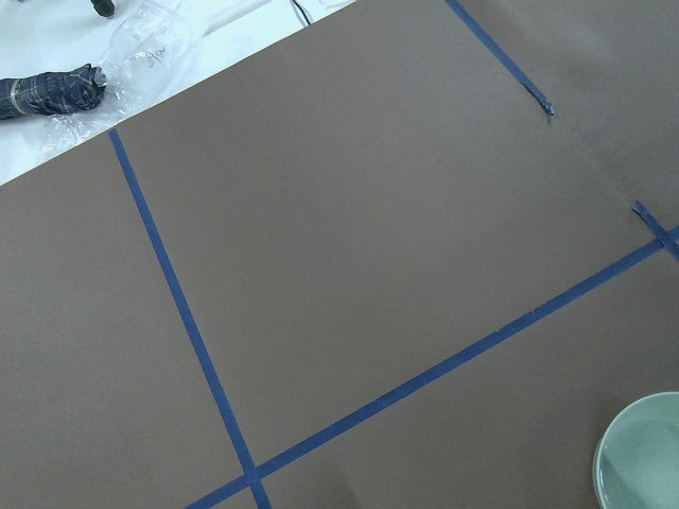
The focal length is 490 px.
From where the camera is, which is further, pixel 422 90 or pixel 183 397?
pixel 422 90

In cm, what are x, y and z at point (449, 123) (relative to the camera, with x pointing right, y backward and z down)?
(10.9, -49.2, -13.3)

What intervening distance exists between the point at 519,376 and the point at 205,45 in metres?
0.620

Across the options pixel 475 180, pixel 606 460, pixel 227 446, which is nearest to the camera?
pixel 606 460

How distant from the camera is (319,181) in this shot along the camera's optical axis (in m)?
0.488

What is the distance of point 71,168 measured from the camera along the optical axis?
0.535 meters

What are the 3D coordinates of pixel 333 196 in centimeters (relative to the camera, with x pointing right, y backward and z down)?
(-0.6, -48.0, -5.9)

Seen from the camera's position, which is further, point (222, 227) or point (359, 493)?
point (222, 227)

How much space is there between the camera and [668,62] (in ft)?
1.580

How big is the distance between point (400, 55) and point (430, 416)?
1.211ft

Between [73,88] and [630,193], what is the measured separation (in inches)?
27.45

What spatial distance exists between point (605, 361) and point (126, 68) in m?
0.721

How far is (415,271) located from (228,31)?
504mm

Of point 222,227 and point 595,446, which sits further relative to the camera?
point 222,227

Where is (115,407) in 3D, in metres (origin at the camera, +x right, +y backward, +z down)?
(-0.198, -0.434, 0.132)

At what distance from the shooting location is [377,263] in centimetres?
45.0

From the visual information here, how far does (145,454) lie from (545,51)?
1.771ft

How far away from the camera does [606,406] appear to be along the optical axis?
0.382 meters

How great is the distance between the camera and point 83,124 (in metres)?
0.675

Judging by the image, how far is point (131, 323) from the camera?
18.13 inches

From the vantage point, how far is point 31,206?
1.721ft

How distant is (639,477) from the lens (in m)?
0.359

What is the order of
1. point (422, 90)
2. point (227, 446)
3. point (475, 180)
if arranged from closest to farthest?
point (227, 446) → point (475, 180) → point (422, 90)
